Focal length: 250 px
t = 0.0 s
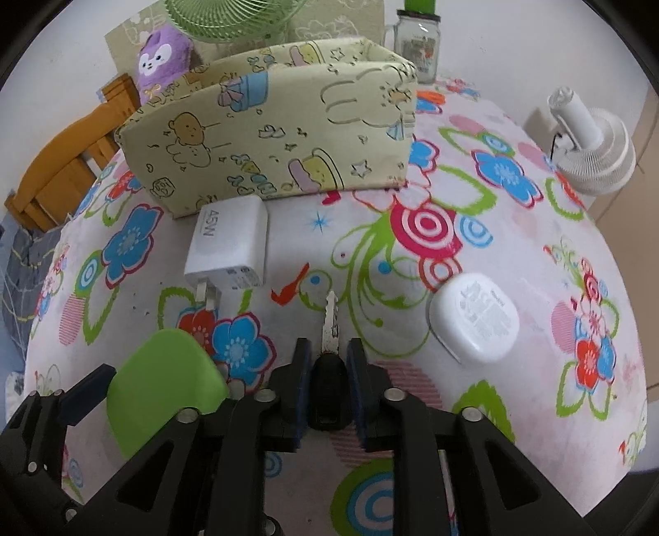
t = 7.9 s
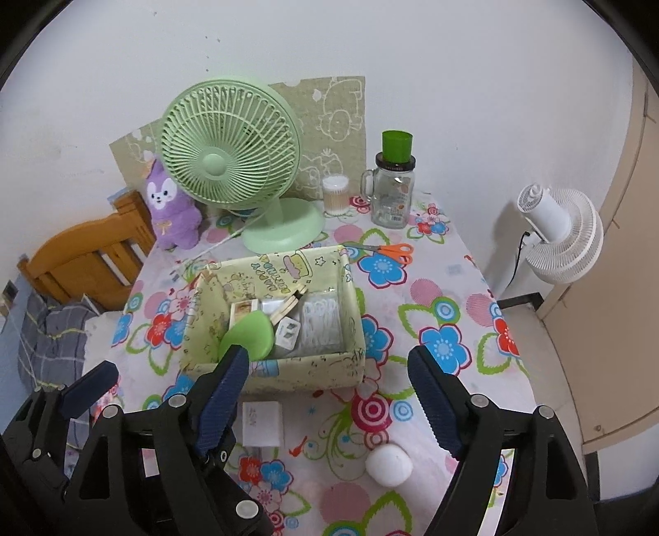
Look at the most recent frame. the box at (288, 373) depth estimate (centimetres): 23.1
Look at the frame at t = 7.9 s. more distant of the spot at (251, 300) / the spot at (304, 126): spot at (304, 126)
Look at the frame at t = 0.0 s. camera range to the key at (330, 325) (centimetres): 13.2
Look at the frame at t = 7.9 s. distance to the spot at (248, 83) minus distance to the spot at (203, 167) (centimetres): -6.7
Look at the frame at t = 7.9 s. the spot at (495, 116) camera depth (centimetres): 41.1
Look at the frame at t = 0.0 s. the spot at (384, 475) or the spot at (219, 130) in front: spot at (384, 475)
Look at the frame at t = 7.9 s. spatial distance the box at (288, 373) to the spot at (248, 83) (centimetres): 31.9
